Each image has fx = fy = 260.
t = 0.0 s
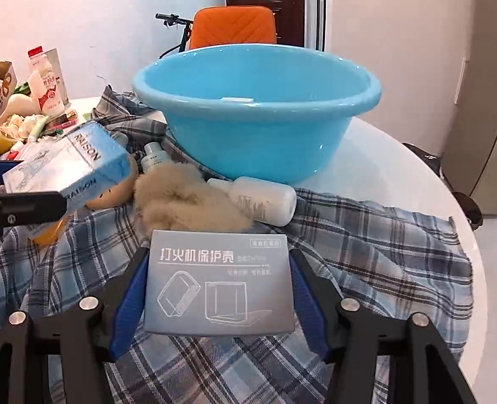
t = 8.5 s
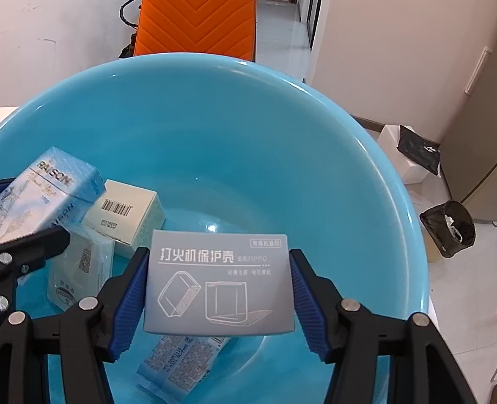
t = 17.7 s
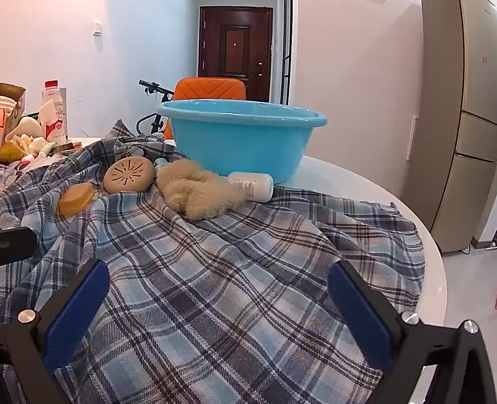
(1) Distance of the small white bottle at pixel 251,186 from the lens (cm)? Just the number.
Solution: 33.9
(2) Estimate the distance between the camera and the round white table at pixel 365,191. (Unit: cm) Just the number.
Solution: 45.1
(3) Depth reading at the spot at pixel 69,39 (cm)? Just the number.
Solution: 94.6
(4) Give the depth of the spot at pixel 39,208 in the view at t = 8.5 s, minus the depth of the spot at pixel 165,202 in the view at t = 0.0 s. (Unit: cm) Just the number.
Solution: -11.6
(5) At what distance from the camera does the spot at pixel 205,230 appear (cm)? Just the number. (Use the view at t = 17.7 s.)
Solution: 28.5
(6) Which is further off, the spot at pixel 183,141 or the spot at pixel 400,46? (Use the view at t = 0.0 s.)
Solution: spot at pixel 400,46
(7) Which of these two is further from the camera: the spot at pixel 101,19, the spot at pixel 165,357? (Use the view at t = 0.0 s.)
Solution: spot at pixel 101,19
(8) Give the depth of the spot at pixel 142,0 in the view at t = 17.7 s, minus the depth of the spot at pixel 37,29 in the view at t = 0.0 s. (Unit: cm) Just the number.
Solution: 94.8
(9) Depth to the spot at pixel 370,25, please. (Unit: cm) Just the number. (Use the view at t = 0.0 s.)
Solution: 109.7
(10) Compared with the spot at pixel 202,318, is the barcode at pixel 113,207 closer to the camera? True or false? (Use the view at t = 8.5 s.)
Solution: false
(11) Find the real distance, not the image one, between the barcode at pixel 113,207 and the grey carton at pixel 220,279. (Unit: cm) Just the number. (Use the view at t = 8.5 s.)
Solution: 12.9
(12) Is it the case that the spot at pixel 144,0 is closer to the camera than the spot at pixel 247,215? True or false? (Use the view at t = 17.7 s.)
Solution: false
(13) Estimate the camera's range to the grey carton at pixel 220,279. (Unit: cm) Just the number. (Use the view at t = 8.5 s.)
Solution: 10.4
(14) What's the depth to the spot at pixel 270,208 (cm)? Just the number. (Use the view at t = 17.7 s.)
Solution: 33.3
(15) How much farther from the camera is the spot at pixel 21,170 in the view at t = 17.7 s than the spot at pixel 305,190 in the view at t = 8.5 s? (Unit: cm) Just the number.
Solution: 17.9
